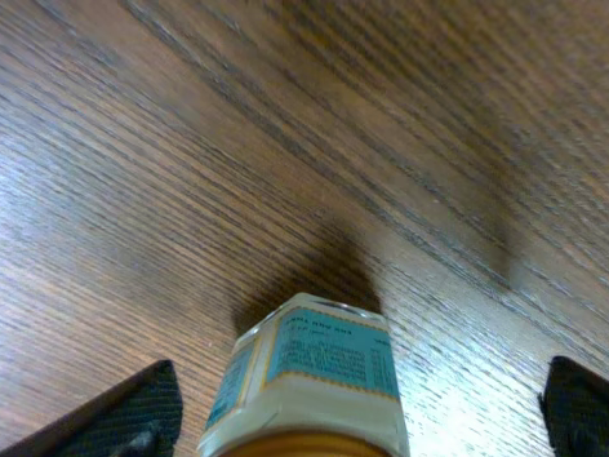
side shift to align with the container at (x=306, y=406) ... Left: 0.9 cm
